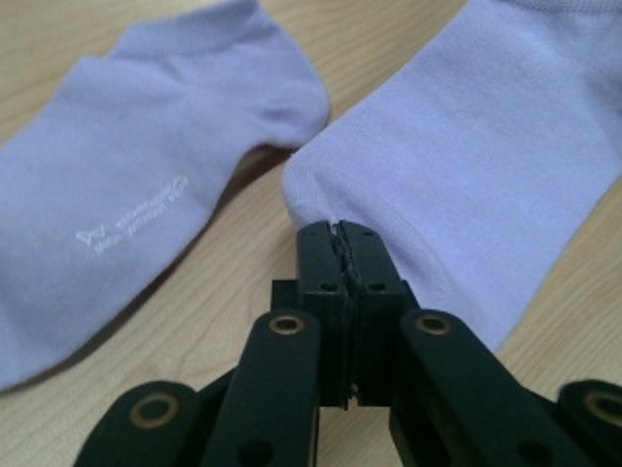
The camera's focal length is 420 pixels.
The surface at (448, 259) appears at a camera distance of 12 centimeters.
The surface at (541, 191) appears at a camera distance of 14 centimeters.
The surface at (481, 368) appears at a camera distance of 6 centimeters.
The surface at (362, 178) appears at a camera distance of 12 centimeters.
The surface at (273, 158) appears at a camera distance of 17 centimeters.
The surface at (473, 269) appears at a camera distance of 12 centimeters.
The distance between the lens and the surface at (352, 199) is 11 centimeters.
